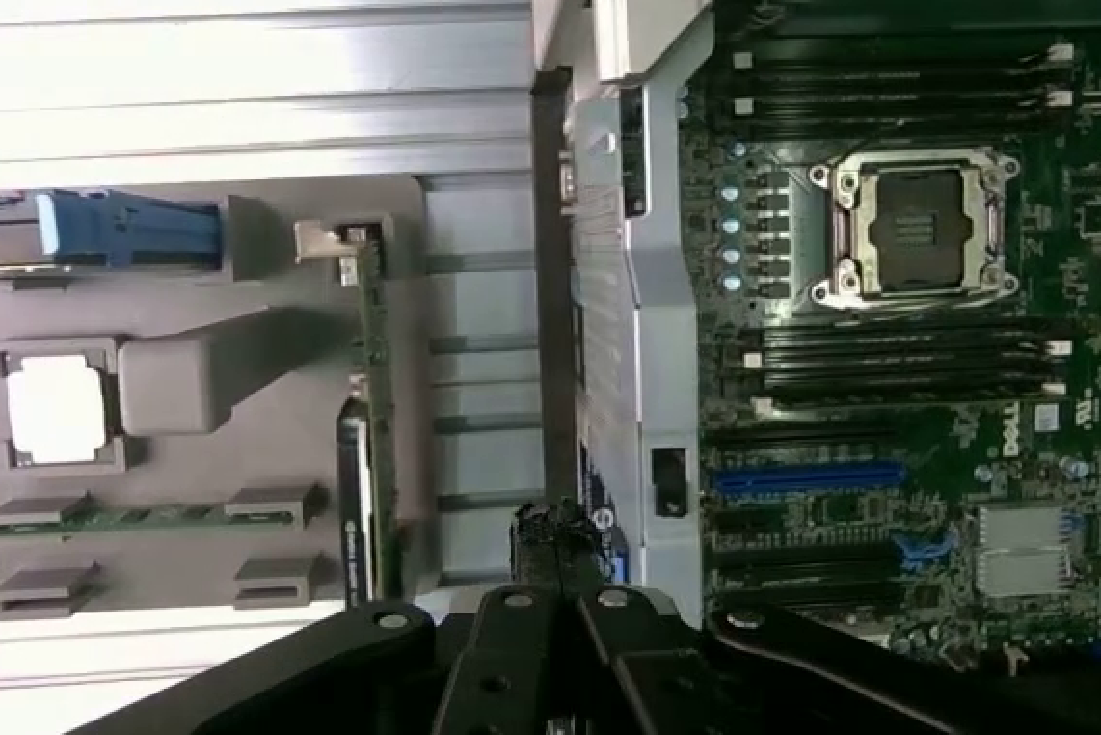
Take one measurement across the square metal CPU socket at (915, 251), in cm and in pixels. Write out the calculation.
Real size ~ 7.5 cm
Endpoints: (914, 149), (917, 307)
Size in pixels = sqrt((917 - 914)**2 + (307 - 149)**2) = 158 px
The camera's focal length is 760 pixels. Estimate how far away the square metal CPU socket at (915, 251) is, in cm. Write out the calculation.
Depth = focal length * real size / size in pixels = 760 * 7.5 / 158 = 36.1 cm
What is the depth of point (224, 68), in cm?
36.1
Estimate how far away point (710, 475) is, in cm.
36.5
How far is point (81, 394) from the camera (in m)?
0.348
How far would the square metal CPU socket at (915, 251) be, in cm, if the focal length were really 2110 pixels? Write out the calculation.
Depth = focal length * real size / size in pixels = 2110 * 7.5 / 158 = 100.2 cm
